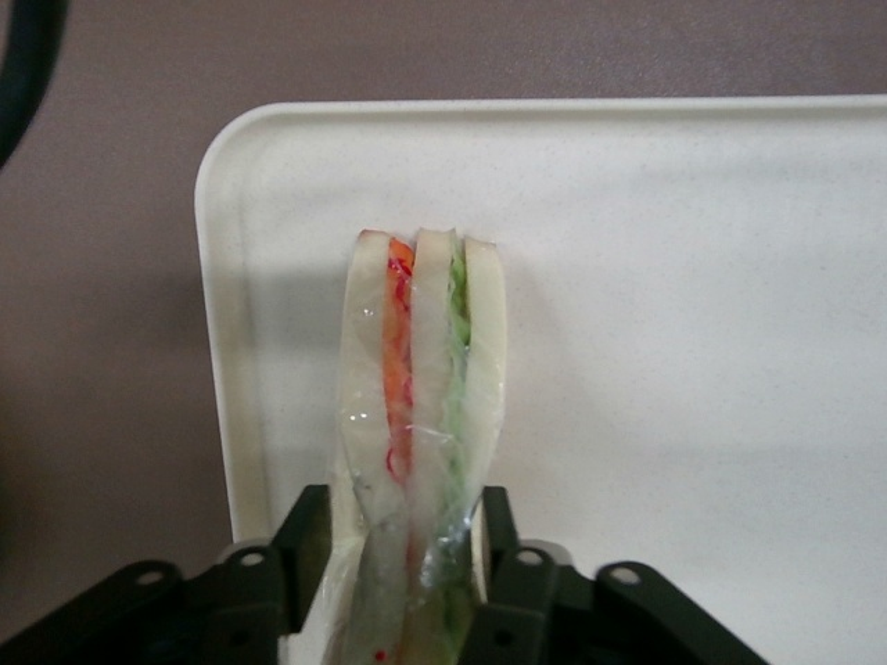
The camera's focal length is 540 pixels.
Right or left: which way to slide the gripper toward the cream tray at pixel 693,276? Reply in plain English.
Right.

Check whether the sandwich at pixel 424,373 sits less than 1 in away from the jaw tips.
no

As viewed from the wrist camera, by how much is the cream tray at pixel 693,276 above or below the gripper's line (inches)? Reply in plain English.
Offset is 2.7 in up.

